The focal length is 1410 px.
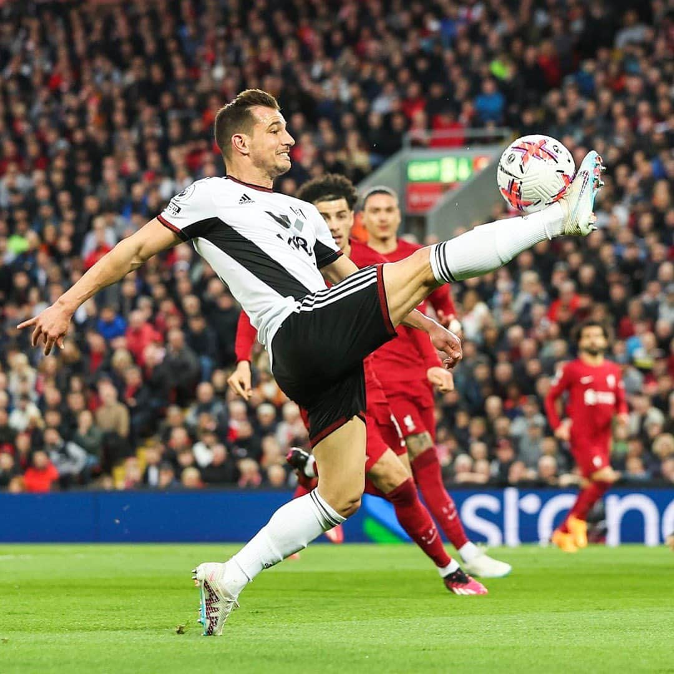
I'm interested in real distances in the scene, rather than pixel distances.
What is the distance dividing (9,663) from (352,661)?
3.77 feet

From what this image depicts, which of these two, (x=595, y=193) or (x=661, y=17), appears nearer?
(x=595, y=193)

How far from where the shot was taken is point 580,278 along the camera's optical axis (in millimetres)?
16875

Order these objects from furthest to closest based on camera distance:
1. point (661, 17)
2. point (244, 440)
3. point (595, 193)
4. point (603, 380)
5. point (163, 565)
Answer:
point (661, 17), point (244, 440), point (603, 380), point (163, 565), point (595, 193)

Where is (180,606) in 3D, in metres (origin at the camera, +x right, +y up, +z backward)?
(-0.80, -1.37, -7.19)

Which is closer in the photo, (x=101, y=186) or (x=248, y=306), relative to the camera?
(x=248, y=306)

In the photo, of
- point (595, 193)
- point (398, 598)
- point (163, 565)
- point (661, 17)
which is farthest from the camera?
point (661, 17)

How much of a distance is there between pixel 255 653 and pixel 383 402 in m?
3.63

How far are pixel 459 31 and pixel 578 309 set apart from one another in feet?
22.4

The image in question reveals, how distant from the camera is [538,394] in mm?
16203

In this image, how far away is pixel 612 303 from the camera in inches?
656

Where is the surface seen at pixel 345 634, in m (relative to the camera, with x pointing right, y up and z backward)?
(0.03, -1.19, -5.61)

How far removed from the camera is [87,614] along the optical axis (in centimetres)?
670

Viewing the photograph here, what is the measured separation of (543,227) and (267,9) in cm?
1993

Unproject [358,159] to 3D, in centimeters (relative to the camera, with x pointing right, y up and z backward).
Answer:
(32, 264, -2098)

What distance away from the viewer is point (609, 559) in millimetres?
11641

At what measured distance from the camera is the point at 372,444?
306 inches

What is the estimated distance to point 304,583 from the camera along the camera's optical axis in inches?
354

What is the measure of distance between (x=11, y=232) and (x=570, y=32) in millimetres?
9213

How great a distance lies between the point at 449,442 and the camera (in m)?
16.1

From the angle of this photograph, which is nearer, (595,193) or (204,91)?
(595,193)

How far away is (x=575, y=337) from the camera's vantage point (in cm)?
1523

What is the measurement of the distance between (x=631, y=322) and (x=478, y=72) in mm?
6029
